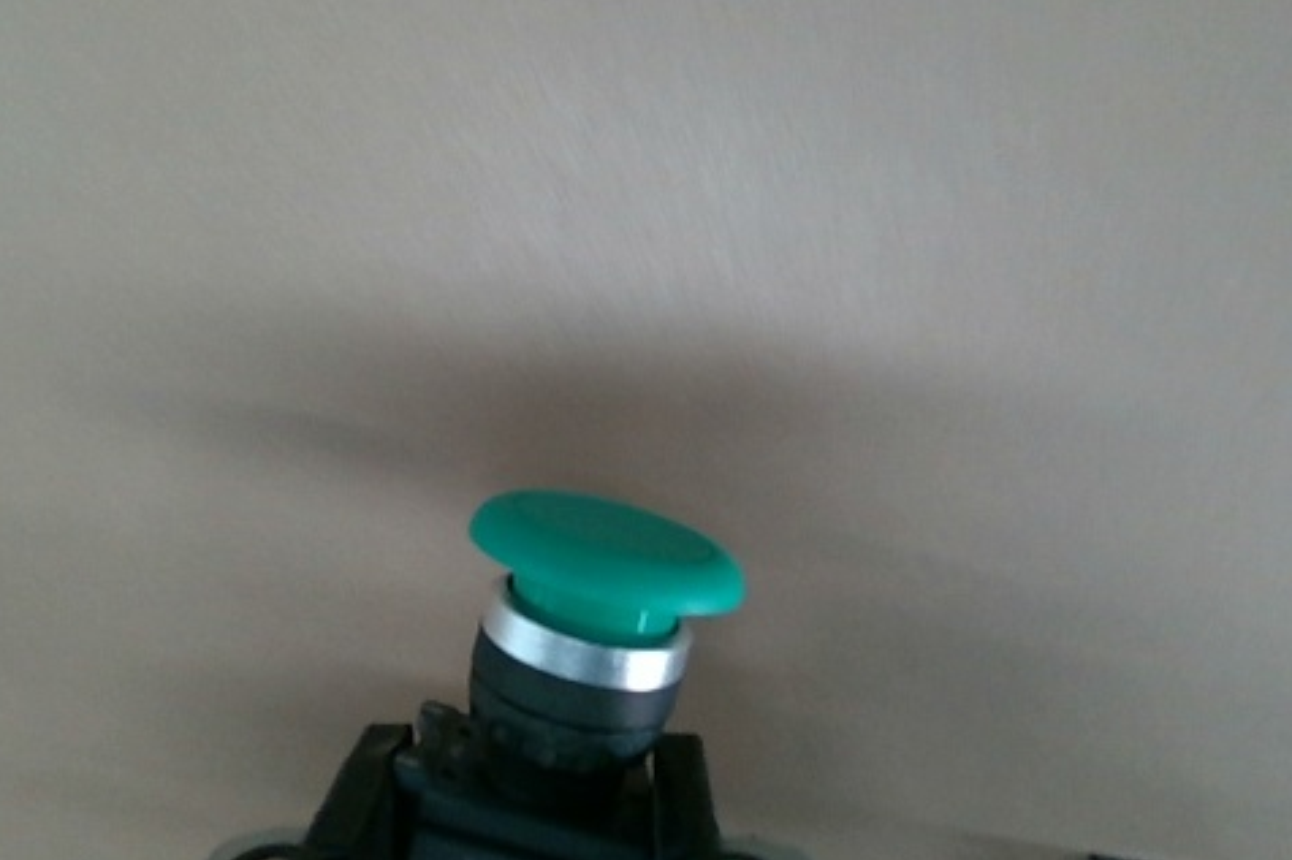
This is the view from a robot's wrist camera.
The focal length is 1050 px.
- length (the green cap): 0.04 metres
